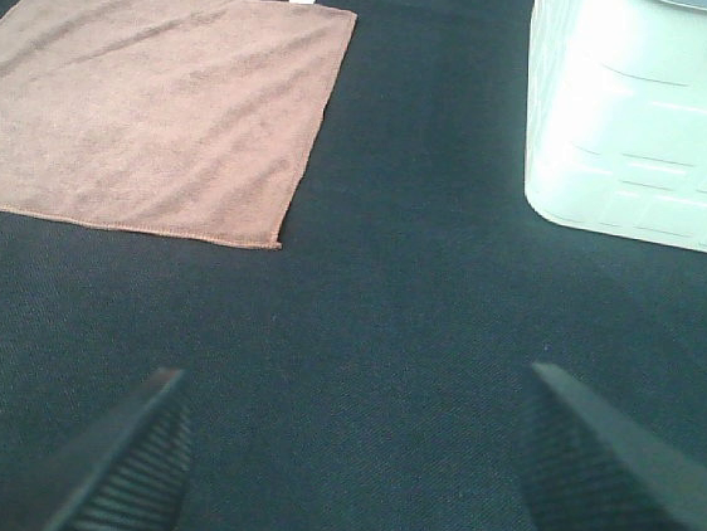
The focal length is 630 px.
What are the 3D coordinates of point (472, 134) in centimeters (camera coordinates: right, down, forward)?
(9.8, -10.9, 52.0)

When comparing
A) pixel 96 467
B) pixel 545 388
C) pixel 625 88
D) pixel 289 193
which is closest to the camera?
pixel 96 467

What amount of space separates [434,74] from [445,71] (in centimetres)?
1.3

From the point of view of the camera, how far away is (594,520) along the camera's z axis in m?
0.091

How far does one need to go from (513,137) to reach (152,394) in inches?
18.34

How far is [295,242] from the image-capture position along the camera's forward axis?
440 millimetres

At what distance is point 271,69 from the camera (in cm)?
55.4

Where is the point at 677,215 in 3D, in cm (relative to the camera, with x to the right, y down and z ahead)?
(21.9, -3.4, 42.9)

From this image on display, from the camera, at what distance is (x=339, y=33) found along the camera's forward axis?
59.3 cm

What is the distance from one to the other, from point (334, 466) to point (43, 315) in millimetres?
202

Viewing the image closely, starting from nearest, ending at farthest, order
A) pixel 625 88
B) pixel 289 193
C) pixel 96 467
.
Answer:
pixel 96 467
pixel 625 88
pixel 289 193

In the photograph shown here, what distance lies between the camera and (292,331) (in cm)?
39.6

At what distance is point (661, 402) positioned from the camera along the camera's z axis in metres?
0.384

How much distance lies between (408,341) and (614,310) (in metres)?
0.142

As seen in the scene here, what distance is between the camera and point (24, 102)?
507 millimetres

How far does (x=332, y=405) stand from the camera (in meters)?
0.368

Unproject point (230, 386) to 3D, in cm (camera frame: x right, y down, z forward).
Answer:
(-7.2, 7.1, 37.1)

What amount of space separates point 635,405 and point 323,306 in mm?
198

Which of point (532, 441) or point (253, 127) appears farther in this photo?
point (253, 127)

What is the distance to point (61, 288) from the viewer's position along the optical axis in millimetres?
405

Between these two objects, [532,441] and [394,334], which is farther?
[394,334]

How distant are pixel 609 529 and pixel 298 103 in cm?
48.1

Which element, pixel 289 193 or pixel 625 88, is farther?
pixel 289 193
